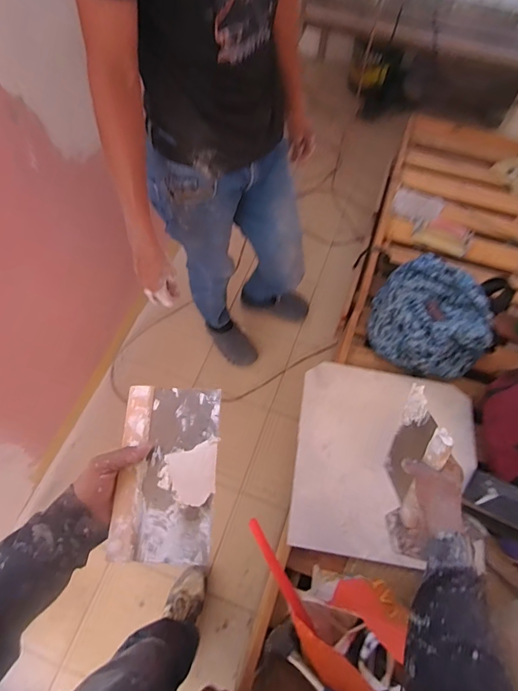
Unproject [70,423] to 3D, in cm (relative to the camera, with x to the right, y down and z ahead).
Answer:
(-70.4, 28.9, 151.0)

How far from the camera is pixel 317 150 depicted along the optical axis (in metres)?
2.211

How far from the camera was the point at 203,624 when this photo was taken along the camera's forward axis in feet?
4.189

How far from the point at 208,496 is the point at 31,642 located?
118.5 centimetres

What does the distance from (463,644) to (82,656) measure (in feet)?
4.091

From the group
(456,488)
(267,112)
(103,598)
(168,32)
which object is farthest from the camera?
(103,598)

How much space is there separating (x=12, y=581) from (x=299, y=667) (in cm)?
67.6

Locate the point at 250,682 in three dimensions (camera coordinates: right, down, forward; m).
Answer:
(-0.018, 0.687, 0.831)

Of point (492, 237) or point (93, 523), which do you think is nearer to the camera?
point (93, 523)

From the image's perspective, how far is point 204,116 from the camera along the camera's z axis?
0.722 meters

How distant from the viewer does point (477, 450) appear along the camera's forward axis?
1.079 m

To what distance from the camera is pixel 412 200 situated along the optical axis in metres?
1.516

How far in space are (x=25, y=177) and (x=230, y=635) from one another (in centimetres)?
140.0

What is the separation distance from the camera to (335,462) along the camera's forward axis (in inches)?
39.60

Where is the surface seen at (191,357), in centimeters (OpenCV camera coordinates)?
(-27.9, 5.1, 167.9)

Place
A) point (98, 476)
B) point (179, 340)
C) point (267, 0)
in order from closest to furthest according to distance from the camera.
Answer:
point (98, 476) < point (267, 0) < point (179, 340)

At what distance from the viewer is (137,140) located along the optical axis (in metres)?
0.671

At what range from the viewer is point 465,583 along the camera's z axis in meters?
0.472

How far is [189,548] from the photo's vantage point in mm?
454

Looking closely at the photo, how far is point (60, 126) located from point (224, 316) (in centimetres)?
80.9

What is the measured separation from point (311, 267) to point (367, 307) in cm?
69.9
